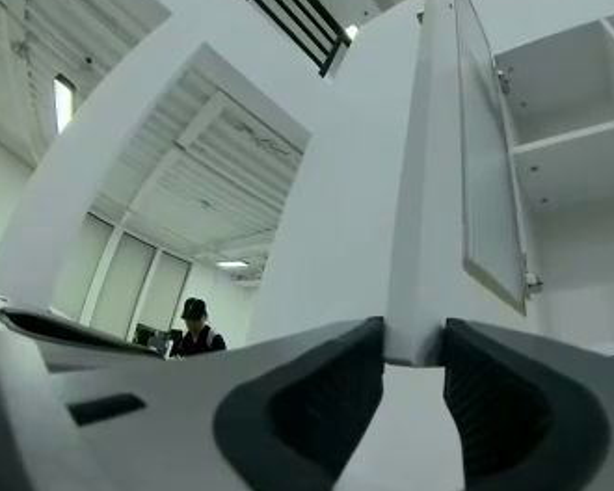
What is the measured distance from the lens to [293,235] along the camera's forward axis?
1.322 metres

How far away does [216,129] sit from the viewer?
2.275m

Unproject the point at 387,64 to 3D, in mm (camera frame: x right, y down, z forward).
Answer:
(408, -1043, 1362)

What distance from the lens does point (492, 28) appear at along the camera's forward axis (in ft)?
2.661

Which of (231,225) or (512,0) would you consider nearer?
(512,0)

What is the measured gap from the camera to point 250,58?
55.68 inches

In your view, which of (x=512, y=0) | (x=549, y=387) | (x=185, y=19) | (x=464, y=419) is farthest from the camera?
(x=185, y=19)

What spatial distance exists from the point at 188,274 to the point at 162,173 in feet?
11.539

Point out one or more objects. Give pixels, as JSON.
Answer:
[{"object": "door", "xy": [419, 192]}]

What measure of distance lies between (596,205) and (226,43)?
174.6cm

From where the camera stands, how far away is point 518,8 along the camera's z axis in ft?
2.375

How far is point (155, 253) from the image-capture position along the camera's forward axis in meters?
5.846

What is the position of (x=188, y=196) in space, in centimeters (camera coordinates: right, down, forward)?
(-149.9, -56.4, 364.4)

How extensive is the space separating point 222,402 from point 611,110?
2.822ft

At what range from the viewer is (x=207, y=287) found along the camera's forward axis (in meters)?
6.381

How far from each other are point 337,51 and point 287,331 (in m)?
2.207

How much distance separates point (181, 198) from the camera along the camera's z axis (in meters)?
3.763

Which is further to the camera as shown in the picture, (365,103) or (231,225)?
(231,225)
